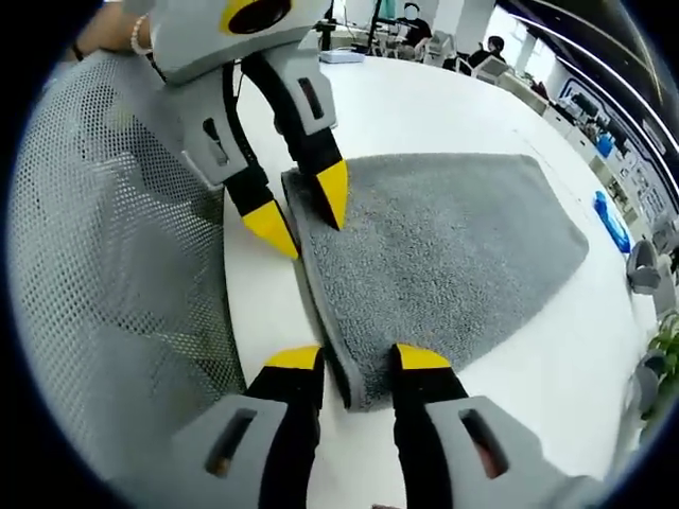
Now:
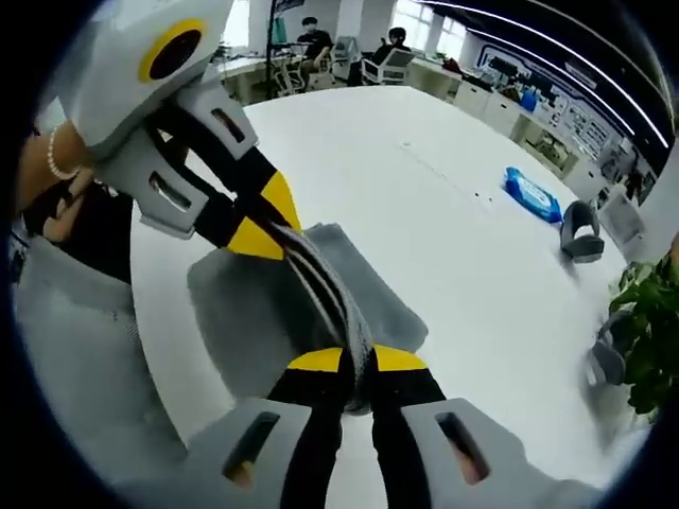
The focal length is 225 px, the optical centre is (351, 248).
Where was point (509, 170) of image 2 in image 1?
[598, 193]
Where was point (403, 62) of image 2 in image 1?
[497, 71]
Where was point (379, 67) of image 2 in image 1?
[473, 69]
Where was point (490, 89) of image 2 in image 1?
[573, 122]
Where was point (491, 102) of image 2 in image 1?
[572, 135]
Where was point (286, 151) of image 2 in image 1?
[429, 98]
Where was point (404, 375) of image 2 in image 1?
on the gripper
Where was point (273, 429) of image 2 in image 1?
on the gripper
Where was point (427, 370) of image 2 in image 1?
on the gripper
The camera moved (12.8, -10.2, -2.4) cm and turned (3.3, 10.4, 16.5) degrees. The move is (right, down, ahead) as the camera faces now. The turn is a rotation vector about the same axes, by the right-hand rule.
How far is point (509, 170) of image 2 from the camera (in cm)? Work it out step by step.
In image 1: (598, 193)
Lens distortion: too large to triangulate
Estimated depth ≈ 44.6 cm
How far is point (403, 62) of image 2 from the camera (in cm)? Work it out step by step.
In image 1: (497, 71)
Lens distortion: too large to triangulate
Estimated depth ≈ 202.4 cm
